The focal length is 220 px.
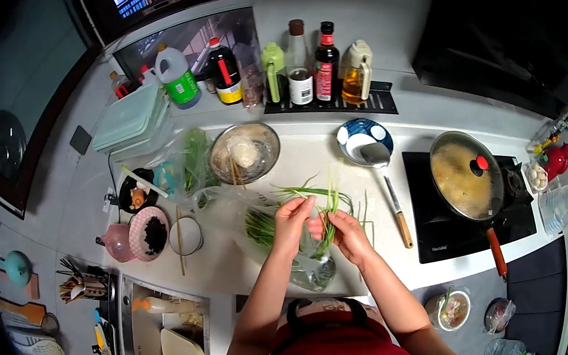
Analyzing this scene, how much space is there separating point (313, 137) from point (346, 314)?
632 mm

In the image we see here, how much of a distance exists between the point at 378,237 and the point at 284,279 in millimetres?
408

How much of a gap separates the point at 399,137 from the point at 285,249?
722 millimetres

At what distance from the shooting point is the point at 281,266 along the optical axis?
371 millimetres

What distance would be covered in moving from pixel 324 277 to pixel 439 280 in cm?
39.0

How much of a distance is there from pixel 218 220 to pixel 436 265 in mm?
739

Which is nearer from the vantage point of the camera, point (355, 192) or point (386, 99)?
point (386, 99)

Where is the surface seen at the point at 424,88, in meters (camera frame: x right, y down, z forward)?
(0.561, -0.366, 0.703)

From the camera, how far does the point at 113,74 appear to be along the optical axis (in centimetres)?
66.3

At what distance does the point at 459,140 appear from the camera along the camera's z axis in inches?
23.89

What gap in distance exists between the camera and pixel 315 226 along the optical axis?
422 mm

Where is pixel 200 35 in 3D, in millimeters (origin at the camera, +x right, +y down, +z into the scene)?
(-2960, -4803, 5982)

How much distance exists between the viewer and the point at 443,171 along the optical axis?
1.948 ft

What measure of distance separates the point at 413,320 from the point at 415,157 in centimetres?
63.8

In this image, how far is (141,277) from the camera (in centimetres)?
64.4

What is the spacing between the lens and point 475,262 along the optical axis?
51.9cm

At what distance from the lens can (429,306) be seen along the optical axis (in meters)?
0.995

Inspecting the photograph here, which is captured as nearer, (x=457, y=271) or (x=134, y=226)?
(x=457, y=271)

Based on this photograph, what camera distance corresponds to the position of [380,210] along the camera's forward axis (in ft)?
2.256

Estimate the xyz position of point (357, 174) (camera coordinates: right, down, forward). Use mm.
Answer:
(264, -10, 764)
